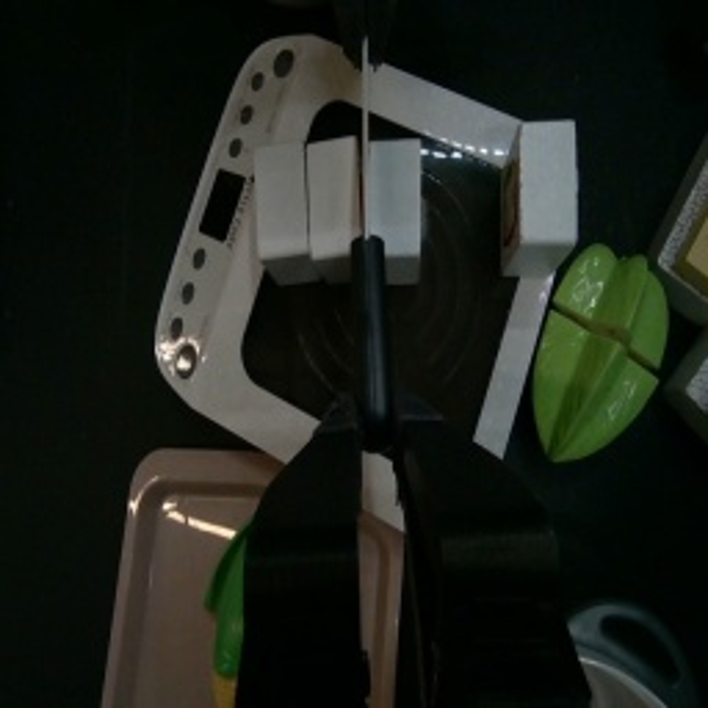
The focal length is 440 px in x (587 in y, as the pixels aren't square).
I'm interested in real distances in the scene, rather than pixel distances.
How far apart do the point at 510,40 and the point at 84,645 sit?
0.306 m

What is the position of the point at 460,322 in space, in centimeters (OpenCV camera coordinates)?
(4.3, -0.9, 17.9)

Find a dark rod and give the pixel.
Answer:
(363, 322)

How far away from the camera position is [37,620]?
215 millimetres

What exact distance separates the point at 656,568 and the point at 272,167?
0.660 ft

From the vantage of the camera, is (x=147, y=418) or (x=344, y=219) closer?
(x=344, y=219)

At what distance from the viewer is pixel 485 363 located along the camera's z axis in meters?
0.176

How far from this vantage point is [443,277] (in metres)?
0.181

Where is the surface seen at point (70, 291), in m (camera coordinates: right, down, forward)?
(-0.153, -0.024, 0.230)

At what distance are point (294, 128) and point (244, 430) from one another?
101mm

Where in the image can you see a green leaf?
(595,347)

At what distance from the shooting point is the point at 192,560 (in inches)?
8.40

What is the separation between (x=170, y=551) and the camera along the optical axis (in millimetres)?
215

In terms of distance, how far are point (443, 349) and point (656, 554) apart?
0.115 metres

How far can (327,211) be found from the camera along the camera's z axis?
0.502 ft

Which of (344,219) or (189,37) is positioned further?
(189,37)

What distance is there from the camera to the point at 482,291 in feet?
0.587

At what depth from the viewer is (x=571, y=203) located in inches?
5.67
